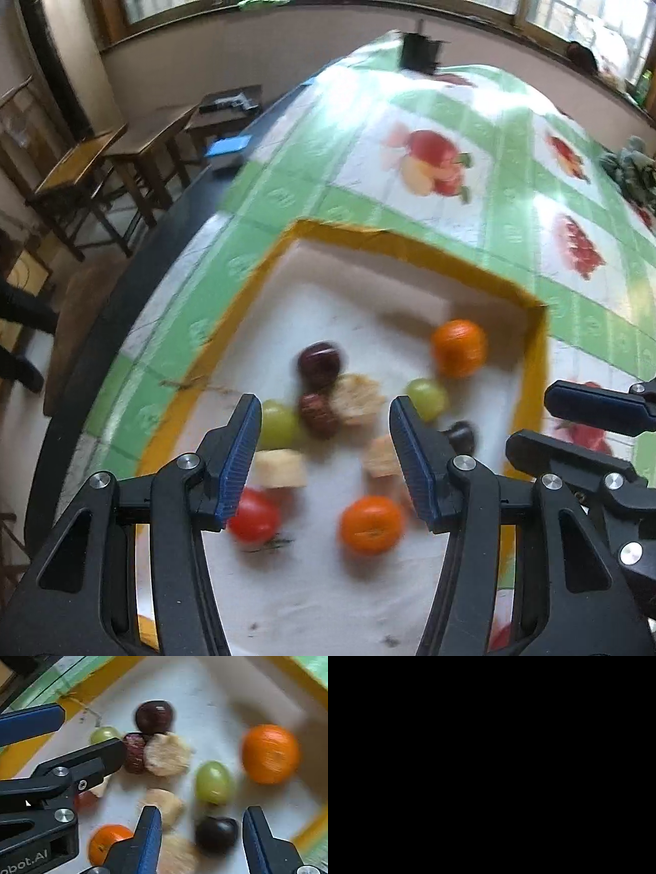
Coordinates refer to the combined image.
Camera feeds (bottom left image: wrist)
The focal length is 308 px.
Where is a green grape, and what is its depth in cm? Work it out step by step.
Position in the image: (214, 780)
Opposite edges: (214, 761), (214, 806)
Apparent size = 806 - 761 = 45 px
True size ≈ 2.8 cm
Depth = focal length × true size / apparent size = 308 × 2.8 / 45 = 19.2 cm
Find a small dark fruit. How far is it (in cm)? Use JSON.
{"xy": [216, 832], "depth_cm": 17.0}
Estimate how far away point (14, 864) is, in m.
0.08
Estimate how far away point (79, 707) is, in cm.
24.5
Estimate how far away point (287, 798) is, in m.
0.18
